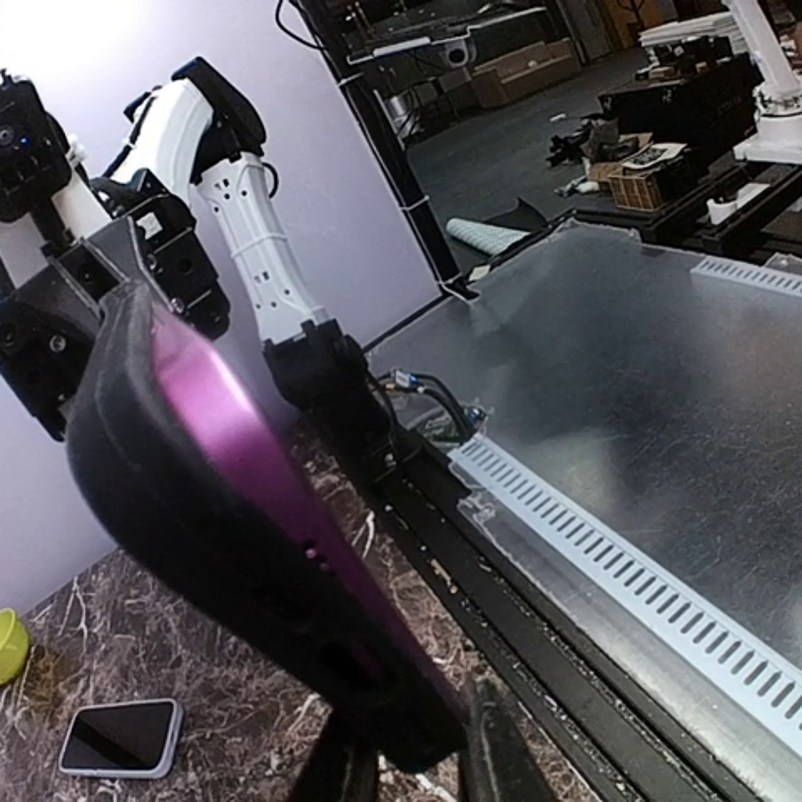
Getting the TCP in line with the case near (x=171, y=503) takes 2.3cm to the left and 5.9cm up.
